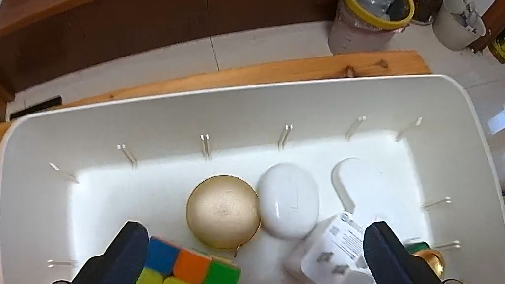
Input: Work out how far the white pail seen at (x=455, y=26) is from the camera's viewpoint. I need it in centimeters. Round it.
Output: About 107 centimeters from the camera.
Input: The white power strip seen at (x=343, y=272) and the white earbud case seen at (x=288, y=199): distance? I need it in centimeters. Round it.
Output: About 7 centimeters apart.
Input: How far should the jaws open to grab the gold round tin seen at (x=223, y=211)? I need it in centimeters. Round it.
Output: Roughly 5 centimeters.
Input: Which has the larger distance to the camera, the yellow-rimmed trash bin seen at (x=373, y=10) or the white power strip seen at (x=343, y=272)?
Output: That's the yellow-rimmed trash bin.
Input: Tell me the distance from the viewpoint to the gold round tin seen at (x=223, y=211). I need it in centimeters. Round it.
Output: It's roughly 20 centimeters from the lens.
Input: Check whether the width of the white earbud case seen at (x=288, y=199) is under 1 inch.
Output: No
